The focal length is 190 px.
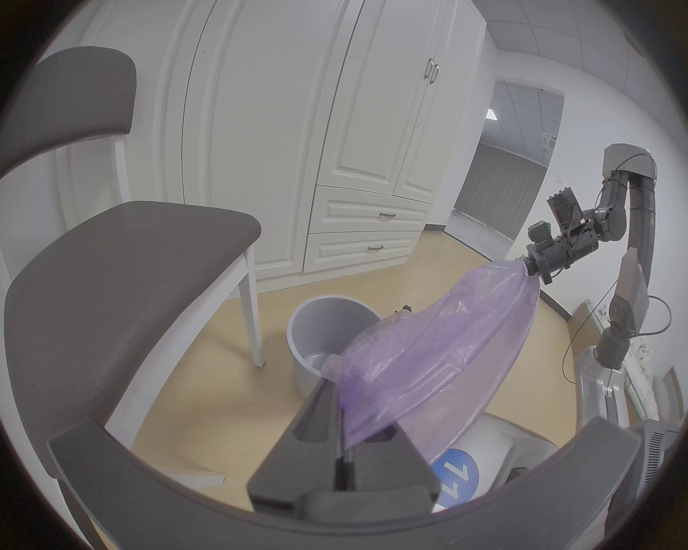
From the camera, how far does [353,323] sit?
494mm

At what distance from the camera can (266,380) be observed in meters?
0.46

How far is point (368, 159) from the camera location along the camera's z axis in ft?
2.05

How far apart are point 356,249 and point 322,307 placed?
1.582 feet

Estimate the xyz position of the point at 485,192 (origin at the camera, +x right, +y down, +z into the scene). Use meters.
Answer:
(4.575, -2.719, 4.819)

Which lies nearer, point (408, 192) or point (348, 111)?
point (348, 111)

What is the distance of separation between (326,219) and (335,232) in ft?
0.26

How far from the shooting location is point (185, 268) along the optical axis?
5.57 inches

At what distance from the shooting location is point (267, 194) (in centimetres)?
51.3

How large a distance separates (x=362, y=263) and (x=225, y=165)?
0.76m

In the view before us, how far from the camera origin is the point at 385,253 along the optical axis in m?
1.04

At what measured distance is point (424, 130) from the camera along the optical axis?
66.1 centimetres

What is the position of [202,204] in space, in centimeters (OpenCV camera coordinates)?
(-39.0, -19.7, 41.8)

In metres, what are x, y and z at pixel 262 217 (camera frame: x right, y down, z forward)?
(-0.260, -0.188, 0.548)

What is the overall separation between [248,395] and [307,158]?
705 mm

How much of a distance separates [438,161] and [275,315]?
1097mm

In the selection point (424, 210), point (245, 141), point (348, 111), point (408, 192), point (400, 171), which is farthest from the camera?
point (424, 210)

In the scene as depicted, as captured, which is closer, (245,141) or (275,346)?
(245,141)

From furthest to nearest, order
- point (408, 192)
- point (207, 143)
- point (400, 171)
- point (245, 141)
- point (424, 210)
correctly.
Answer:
point (424, 210)
point (408, 192)
point (400, 171)
point (245, 141)
point (207, 143)

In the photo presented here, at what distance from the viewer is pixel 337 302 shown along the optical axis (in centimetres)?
47.4

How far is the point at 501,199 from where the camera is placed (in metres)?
4.64

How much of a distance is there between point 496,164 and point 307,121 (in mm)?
7186
